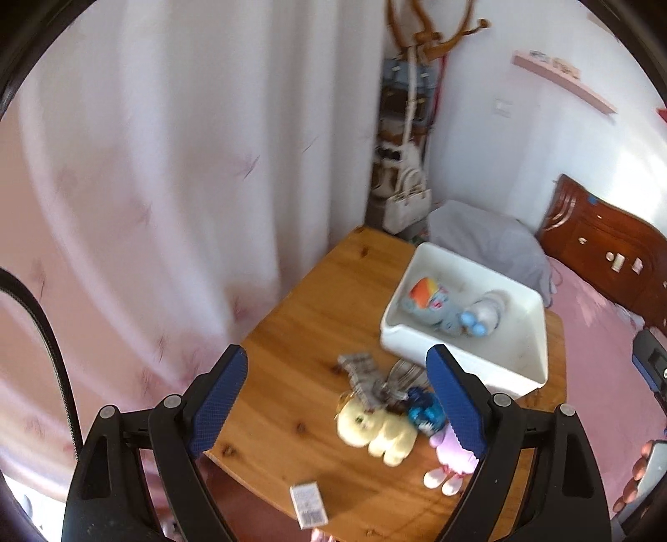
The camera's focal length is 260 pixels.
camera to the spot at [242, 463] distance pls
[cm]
21.9 cm
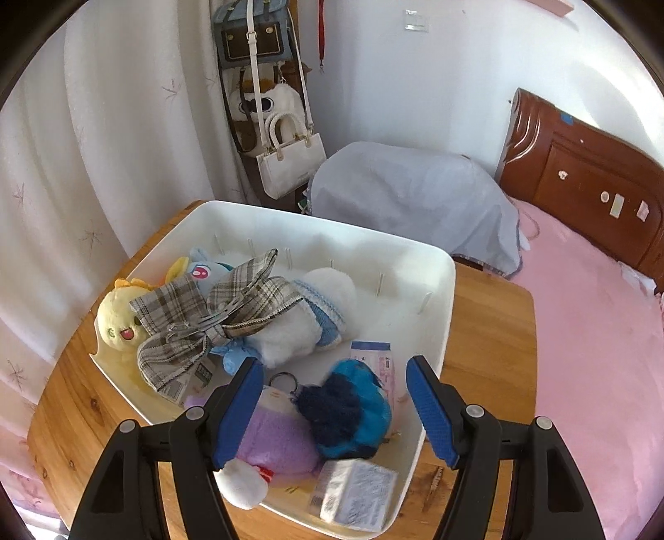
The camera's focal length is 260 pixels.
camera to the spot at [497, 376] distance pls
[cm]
22.2 cm
